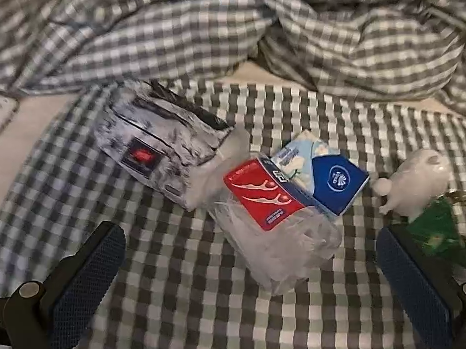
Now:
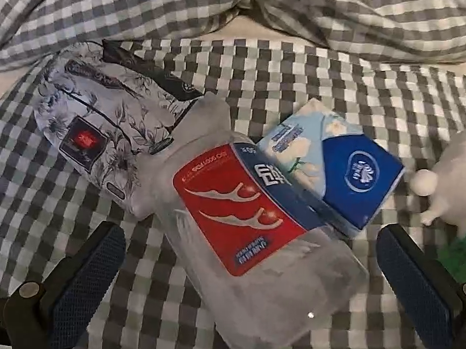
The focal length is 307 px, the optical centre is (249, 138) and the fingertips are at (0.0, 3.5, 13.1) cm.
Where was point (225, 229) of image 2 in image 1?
[259, 206]
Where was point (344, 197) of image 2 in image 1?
[326, 194]
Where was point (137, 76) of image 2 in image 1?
[181, 110]
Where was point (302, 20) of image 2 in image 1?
[297, 69]
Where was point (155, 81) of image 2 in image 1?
[196, 115]
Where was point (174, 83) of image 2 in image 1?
[210, 117]
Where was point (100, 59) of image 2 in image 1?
[149, 95]
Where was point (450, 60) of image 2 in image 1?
[412, 98]
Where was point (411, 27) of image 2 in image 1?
[380, 74]
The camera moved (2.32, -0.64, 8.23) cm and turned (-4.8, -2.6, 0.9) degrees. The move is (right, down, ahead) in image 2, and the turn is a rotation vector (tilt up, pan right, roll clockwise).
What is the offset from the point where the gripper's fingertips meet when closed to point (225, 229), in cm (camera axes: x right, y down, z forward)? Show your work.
Match in image 1: (259, 206)
Lens distortion: small
Corrected for the turn = (259, 206) rotated by (4.8, 2.6, -0.9) degrees = (274, 179)
Disparity in y = 179 - 229 = -50 px
Pixels from centre = 179 - 138 = 41 px
Depth = (focal length * move down - pixels from centre * move ahead) / disparity = (307 * (-0.64) - 41 * 8.23) / (-50) = (-196.48 - 337.43) / (-50) = -533.91 / (-50) = 10.7 cm
Right of the camera = (x - centre x) * depth / focal length = (225 - 249) * 10.7 / 307 = -0.8 cm
Down from the camera = (y - centre y) * depth / focal length = (229 - 138) * 10.7 / 307 = 3.2 cm
Offset = (right, down, depth) - fingertips = (-0.8, 3.2, 10.7) - (0.0, 3.5, 13.1) = (-0.8, -0.3, -2.4) cm
Between the fingers? yes
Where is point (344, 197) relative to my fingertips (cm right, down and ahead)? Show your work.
Match in image 1: (326, 194)
Lens distortion: small
Corrected for the turn = (326, 194) rotated by (4.8, 2.6, -0.9) degrees = (341, 167)
Disparity in y = 167 - 197 = -30 px
Pixels from centre = 167 - 138 = 29 px
Depth = (focal length * move down - pixels from centre * move ahead) / disparity = (307 * (-0.64) - 29 * 8.23) / (-30) = (-196.48 - 238.67) / (-30) = -435.15 / (-30) = 14.5 cm
Right of the camera ~ 4.7 cm
Down from the camera ~ 2.9 cm
Offset = (right, down, depth) - fingertips = (4.7, 2.9, 14.5) - (0.0, 3.5, 13.1) = (4.7, -0.6, 1.4) cm
Between the fingers? maybe
